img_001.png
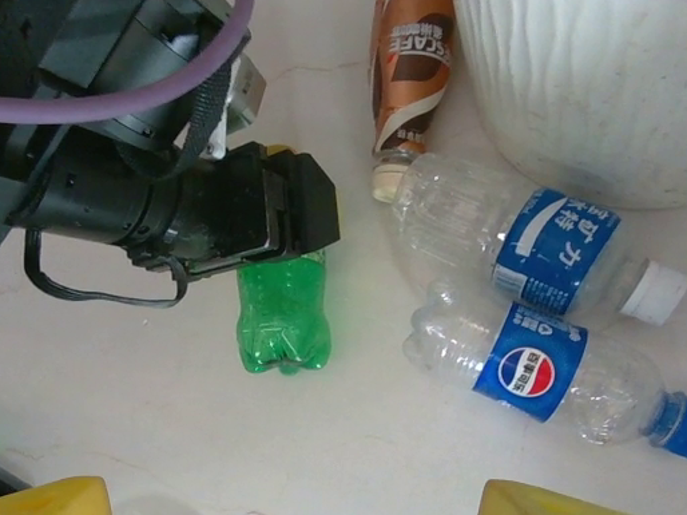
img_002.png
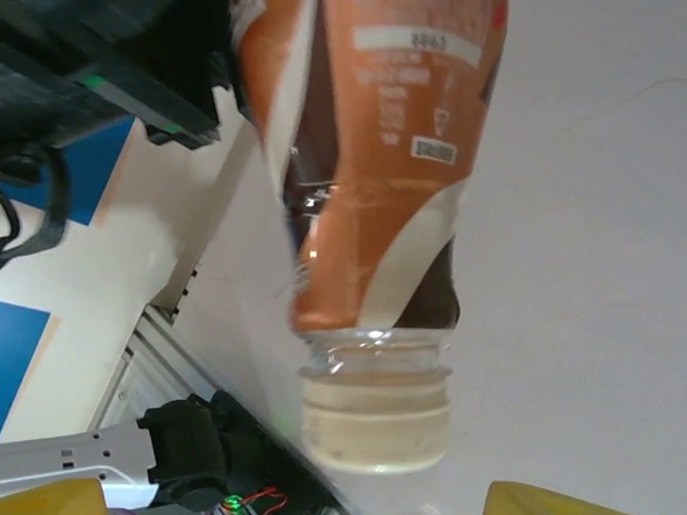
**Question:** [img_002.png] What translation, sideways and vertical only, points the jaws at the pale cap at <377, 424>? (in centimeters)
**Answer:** 1.7 centimeters to the right, 0.5 centimeters up

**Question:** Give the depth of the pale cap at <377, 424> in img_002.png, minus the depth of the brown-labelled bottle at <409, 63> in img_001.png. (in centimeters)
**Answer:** -24.1 centimeters

